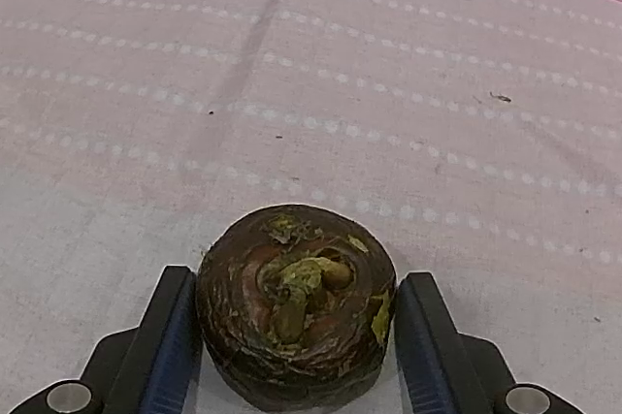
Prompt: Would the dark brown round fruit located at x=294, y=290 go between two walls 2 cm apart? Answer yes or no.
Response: no

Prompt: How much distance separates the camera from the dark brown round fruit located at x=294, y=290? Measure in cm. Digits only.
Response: 10.6

